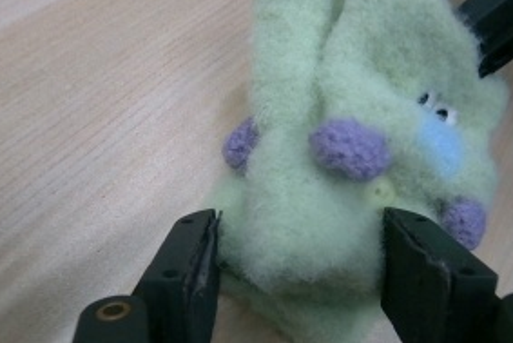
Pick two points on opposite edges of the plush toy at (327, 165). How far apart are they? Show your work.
Real size: about 7.4 cm
Edges: (226, 144), (490, 200)
Apparent size = sqrt((490 - 226)^2 + (200 - 144)^2) = 270 px
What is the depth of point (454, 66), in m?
0.107
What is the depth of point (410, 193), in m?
0.100
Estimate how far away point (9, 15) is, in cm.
12.0
